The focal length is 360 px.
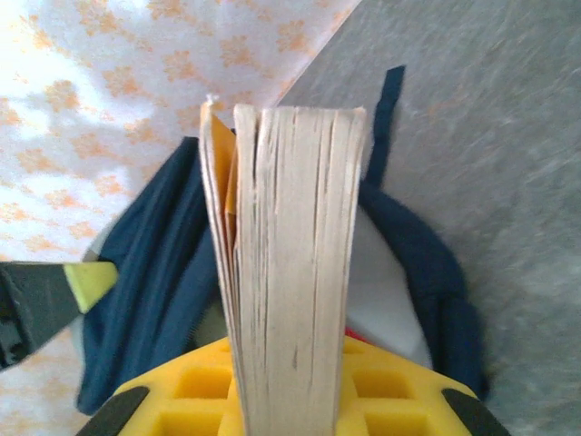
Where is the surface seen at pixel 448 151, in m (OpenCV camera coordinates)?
(0.152, -0.063, 0.346)

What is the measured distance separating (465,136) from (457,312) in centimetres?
16.8

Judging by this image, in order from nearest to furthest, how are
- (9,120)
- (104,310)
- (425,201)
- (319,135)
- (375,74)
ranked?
(319,135) < (104,310) < (425,201) < (375,74) < (9,120)

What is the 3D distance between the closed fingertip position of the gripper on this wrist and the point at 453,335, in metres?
0.214

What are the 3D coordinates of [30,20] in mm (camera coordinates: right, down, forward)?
(-356, -263, 476)

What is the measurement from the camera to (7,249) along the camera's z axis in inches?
29.02

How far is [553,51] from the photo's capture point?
0.301m

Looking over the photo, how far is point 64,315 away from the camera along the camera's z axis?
0.753 feet

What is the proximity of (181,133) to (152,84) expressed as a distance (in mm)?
101

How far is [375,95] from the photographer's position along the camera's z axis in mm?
445

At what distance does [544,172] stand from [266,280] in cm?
30.7

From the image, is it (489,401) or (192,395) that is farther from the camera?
(489,401)

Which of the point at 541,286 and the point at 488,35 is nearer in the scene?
the point at 541,286

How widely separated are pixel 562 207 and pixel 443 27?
247 millimetres

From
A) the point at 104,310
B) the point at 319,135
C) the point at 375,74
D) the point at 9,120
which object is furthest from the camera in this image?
the point at 9,120

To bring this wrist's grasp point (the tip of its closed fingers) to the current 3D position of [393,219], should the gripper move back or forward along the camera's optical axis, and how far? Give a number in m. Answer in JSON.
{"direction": "forward", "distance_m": 0.215}

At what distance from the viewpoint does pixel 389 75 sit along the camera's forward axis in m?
0.434

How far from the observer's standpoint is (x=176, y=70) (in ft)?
1.871

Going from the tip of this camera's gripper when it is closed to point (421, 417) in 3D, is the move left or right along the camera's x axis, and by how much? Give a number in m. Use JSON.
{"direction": "right", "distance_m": 0.021}

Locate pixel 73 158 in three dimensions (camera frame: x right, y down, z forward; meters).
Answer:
(-0.398, -0.102, 0.632)

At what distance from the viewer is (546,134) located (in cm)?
28.6

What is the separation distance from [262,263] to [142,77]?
0.610 m

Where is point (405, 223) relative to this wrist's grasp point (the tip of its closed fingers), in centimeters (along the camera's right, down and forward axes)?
(9.6, -2.8, 21.3)

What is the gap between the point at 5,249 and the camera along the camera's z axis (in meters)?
0.737

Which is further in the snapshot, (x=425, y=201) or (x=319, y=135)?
(x=425, y=201)

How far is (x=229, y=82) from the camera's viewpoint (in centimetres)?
60.7

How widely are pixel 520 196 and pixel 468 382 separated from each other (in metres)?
0.152
